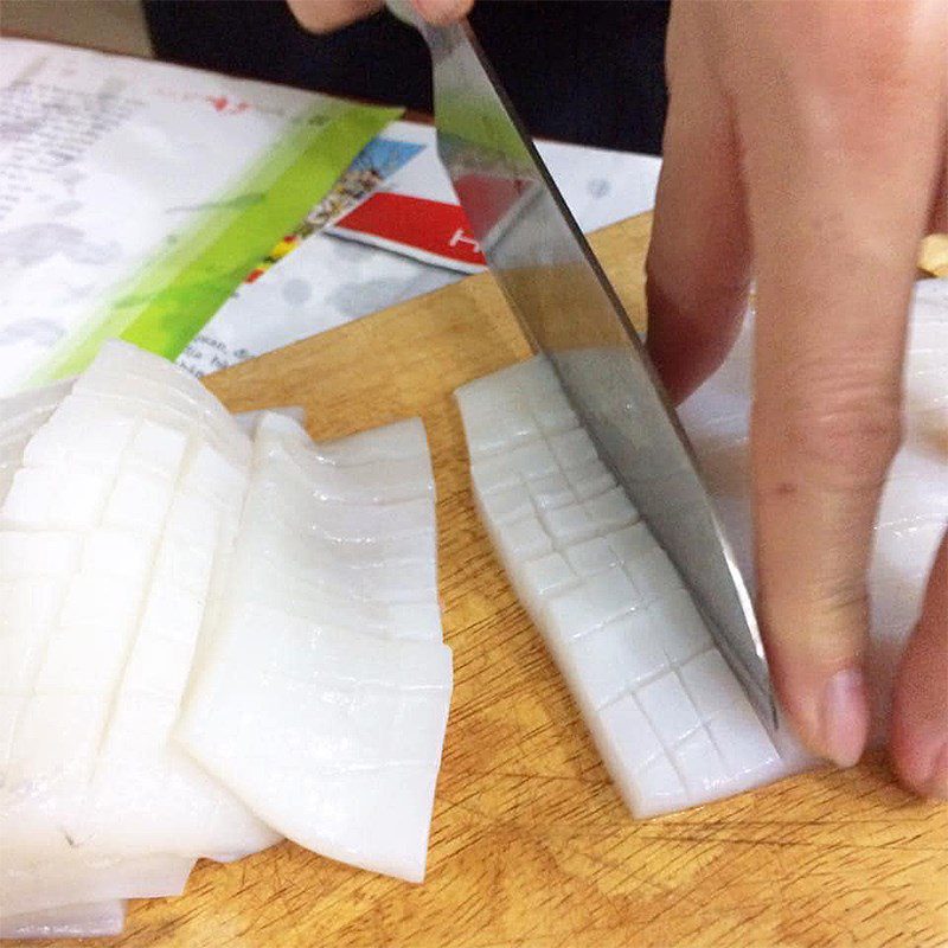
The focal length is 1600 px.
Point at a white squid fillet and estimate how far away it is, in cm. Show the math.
Pixel: (333, 651)
Edge pixels: (330, 857), (333, 444)
Size in pixels = sqrt((333 - 330)^2 + (857 - 444)^2) = 413 px
Physical size ≈ 6.5 cm
Depth = focal length * physical size / size in pixels = 1600 * 6.5 / 413 = 25.2 cm
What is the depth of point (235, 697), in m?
0.238
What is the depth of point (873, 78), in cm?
22.0
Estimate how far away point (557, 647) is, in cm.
25.7
